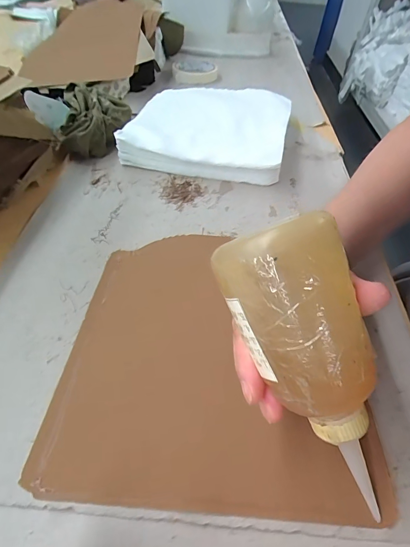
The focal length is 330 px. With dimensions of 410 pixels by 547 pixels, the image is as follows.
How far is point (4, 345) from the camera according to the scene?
9.75 inches

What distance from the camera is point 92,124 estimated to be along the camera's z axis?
41.9cm

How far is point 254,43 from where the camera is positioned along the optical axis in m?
0.784

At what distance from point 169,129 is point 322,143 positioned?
23.3 centimetres

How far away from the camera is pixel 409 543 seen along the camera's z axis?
181mm

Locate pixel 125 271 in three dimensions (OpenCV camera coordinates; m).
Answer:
(-0.074, -0.002, 0.301)

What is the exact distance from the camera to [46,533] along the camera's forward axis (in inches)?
7.02

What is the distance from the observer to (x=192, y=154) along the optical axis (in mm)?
453

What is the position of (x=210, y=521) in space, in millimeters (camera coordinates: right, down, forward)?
(3, 141, 185)

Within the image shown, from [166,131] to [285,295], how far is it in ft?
1.190

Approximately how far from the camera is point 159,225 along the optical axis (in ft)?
1.164

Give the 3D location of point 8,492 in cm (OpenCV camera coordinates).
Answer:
(-11.4, 12.7, 18.9)

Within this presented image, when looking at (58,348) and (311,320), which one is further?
(58,348)

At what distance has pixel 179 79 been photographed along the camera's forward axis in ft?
2.059

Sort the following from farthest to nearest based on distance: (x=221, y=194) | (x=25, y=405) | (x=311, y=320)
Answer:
(x=221, y=194) → (x=25, y=405) → (x=311, y=320)

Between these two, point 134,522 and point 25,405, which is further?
point 25,405

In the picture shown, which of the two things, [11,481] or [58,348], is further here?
[58,348]

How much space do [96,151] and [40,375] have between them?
315mm

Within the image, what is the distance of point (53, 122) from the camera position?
18.55 inches

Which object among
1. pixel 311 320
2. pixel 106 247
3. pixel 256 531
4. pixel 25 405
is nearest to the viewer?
pixel 311 320

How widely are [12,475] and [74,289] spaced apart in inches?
5.64

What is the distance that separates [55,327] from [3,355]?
40 millimetres

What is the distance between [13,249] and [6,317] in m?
0.087
